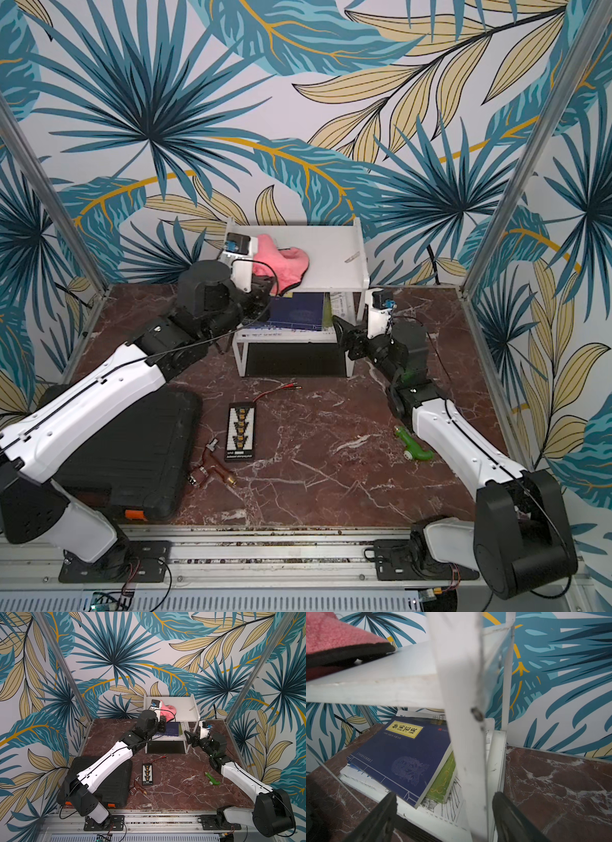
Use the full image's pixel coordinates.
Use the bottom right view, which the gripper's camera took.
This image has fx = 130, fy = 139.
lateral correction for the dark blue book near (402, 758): left 7 cm
